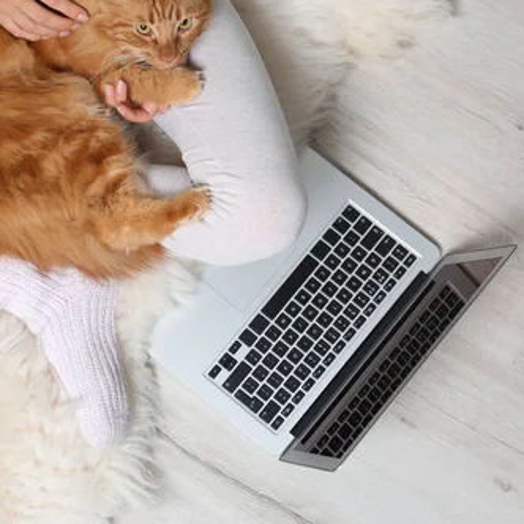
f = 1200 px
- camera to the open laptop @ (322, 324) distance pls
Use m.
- Roughly 1.434 m
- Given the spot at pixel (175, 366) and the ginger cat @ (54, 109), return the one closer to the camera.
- The ginger cat @ (54, 109)
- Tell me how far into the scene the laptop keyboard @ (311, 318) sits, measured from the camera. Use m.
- Roughly 1.437 m
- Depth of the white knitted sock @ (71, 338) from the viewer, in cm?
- Roughly 143.7 cm
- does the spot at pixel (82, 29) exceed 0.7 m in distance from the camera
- Yep
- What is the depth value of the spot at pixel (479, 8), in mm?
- Roughly 1547 mm
